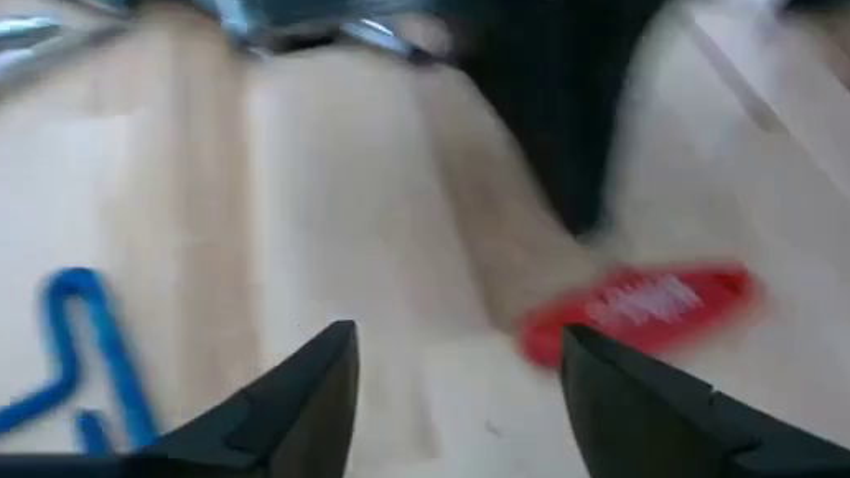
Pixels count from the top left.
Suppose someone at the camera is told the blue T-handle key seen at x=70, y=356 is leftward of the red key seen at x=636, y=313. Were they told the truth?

Yes

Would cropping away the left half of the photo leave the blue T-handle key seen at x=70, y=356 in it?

No

